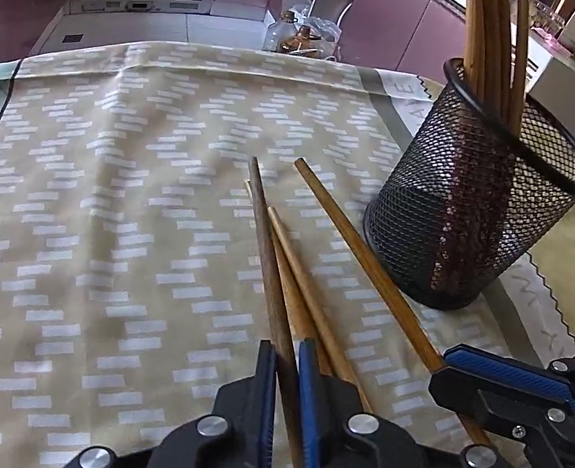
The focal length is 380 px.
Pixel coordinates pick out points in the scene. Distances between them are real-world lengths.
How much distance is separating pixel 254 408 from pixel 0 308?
0.371ft

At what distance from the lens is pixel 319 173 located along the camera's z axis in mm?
220

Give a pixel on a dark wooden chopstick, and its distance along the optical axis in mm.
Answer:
(267,249), 163 mm

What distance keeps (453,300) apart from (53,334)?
7.25 inches

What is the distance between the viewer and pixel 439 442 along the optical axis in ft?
0.453

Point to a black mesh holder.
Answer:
[474,206]

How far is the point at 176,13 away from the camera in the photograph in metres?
2.008

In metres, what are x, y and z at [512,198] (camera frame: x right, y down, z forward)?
(0.088, -0.015, 0.130)

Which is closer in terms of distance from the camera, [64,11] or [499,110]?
[499,110]

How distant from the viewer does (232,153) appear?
8.30 inches

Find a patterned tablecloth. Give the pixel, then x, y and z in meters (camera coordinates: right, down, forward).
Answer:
(96, 237), at (-0.083, 0.001, 0.152)

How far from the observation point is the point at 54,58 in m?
0.216

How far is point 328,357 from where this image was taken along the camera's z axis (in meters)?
0.149

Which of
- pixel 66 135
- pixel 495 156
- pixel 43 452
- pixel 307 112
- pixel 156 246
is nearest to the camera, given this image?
pixel 43 452

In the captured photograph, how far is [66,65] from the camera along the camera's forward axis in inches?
8.49

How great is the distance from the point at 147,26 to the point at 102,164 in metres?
2.105

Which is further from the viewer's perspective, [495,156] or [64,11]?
[64,11]

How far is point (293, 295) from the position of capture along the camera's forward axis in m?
0.163

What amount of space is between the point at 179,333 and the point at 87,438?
5.5 cm

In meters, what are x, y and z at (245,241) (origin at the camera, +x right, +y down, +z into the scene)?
(-0.019, 0.003, 0.176)
